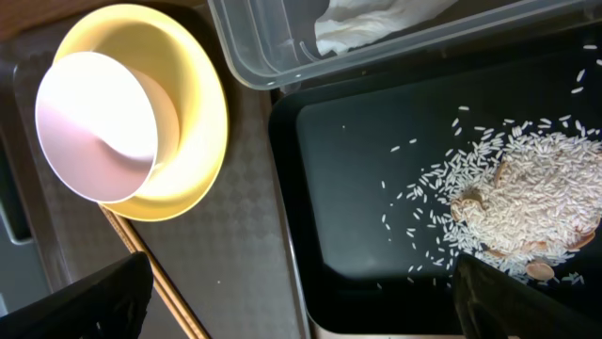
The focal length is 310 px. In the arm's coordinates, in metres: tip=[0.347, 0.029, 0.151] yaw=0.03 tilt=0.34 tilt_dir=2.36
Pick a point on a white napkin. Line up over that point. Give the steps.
White napkin: at (356, 22)
Going straight down, the gripper lands at: (346, 176)
Error right in the picture ≈ 0.005 m
Error up in the picture ≈ 0.110 m
Picture right, in the arm's axes = (cos(yaw), sin(yaw)) = (cos(0.03), sin(0.03)) = (1.000, 0.030)
Picture up, in the arm's axes = (-sin(yaw), cos(yaw)) = (-0.030, 1.000)
Move = error right × picture right + error up × picture up = 0.005 × (1.000, 0.030) + 0.110 × (-0.030, 1.000) = (0.002, 0.110) m
New position = tip + move = (0.347, 0.029) + (0.002, 0.110) = (0.349, 0.139) m
Length of the move = √(0.002² + 0.110²) = 0.110 m
Lined up already (within 0.02 m)? 0.110 ≥ 0.02, so no
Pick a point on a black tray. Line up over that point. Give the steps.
Black tray: at (393, 107)
Going straight down, the gripper lands at: (346, 176)
Error right in the picture ≈ 0.034 m
Error up in the picture ≈ 0.055 m
Picture right, in the arm's axes = (cos(yaw), sin(yaw)) = (cos(0.03), sin(0.03)) = (1.000, 0.030)
Picture up, in the arm's axes = (-sin(yaw), cos(yaw)) = (-0.030, 1.000)
Move = error right × picture right + error up × picture up = 0.034 × (1.000, 0.030) + 0.055 × (-0.030, 1.000) = (0.032, 0.056) m
New position = tip + move = (0.347, 0.029) + (0.032, 0.056) = (0.379, 0.085) m
Length of the move = √(0.032² + 0.056²) = 0.064 m
Lined up already (within 0.02 m)? 0.064 ≥ 0.02, so no
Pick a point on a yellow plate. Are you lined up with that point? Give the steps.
Yellow plate: at (128, 32)
Going straight down, the gripper lands at: (346, 176)
Error right in the picture ≈ -0.192 m
Error up in the picture ≈ 0.119 m
Picture right, in the arm's axes = (cos(yaw), sin(yaw)) = (cos(0.03), sin(0.03)) = (1.000, 0.030)
Picture up, in the arm's axes = (-sin(yaw), cos(yaw)) = (-0.030, 1.000)
Move = error right × picture right + error up × picture up = -0.192 × (1.000, 0.030) + 0.119 × (-0.030, 1.000) = (-0.196, 0.113) m
New position = tip + move = (0.347, 0.029) + (-0.196, 0.113) = (0.151, 0.142) m
Length of the move = √((-0.196)² + 0.113²) = 0.226 m
Lined up (within 0.02 m)? 0.226 ≥ 0.02, so no
